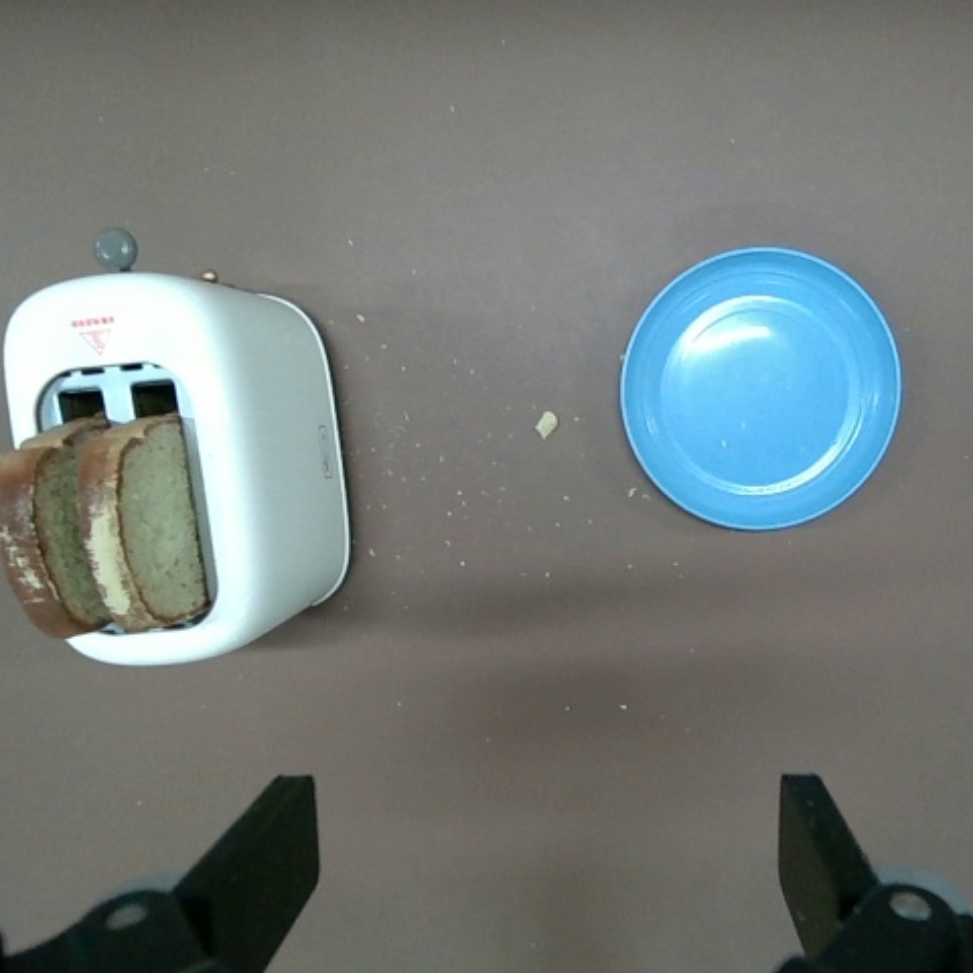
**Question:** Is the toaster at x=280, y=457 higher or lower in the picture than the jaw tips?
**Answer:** higher

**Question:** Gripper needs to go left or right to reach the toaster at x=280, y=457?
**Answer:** left

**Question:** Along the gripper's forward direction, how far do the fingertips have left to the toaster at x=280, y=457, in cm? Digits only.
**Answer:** 32.1

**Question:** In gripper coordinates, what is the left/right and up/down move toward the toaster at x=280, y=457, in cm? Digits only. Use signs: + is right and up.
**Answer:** (-18.6, 5.8)

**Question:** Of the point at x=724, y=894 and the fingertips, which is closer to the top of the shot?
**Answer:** the fingertips

